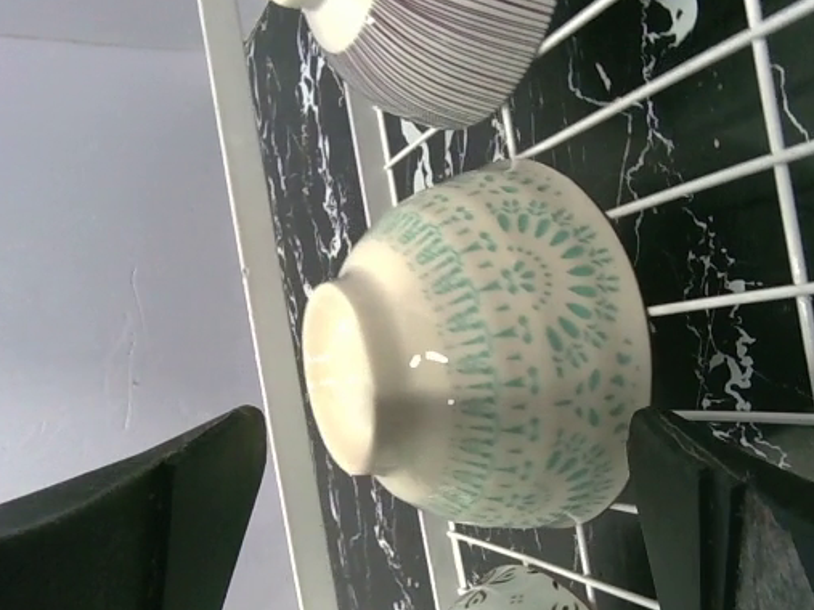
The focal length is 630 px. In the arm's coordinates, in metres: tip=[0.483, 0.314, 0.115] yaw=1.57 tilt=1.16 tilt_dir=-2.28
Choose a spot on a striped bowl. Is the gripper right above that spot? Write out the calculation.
Striped bowl: pixel (435, 37)
Going straight down, the gripper lands at: (446, 418)
Error right in the picture ≈ -0.039 m
Error up in the picture ≈ 0.093 m
Picture right, in the arm's axes = (cos(yaw), sin(yaw)) = (cos(1.57), sin(1.57)) = (0.001, 1.000)
Picture up, in the arm's axes = (-sin(yaw), cos(yaw)) = (-1.000, 0.001)
Move = error right * picture right + error up * picture up = -0.039 * (0.001, 1.000) + 0.093 * (-1.000, 0.001) = (-0.093, -0.039) m
Goal = tip + move = (0.483, 0.314) + (-0.093, -0.039) = (0.390, 0.275) m
Distance to move = sqrt((-0.093)^2 + (-0.039)^2) = 0.101 m
Lined up (within 0.02 m)? 0.101 >= 0.02, so no
